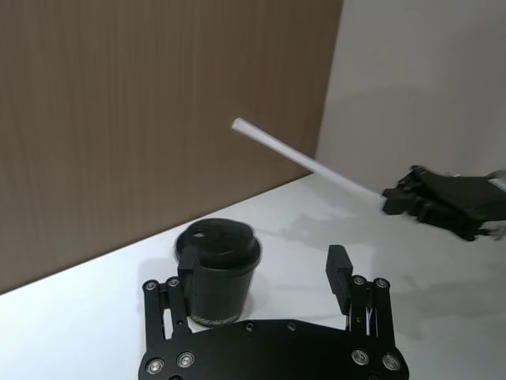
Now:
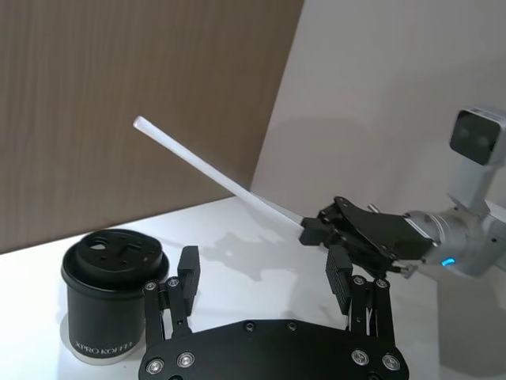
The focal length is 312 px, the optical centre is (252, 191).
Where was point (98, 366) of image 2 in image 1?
hidden
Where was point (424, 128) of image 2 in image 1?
out of view
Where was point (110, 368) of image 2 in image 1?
hidden
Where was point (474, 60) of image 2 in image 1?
out of view
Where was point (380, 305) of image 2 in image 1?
on the gripper
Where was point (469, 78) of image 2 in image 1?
out of view
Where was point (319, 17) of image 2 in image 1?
out of view
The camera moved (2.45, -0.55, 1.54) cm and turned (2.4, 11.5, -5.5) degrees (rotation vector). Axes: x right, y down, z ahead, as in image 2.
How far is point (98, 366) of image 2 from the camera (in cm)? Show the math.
Same point in image 1: hidden, so can't triangulate
Depth by eye: about 28.1 cm
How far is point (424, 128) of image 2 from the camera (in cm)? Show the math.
Same point in image 1: out of view, so can't triangulate
Depth by eye: about 64.8 cm
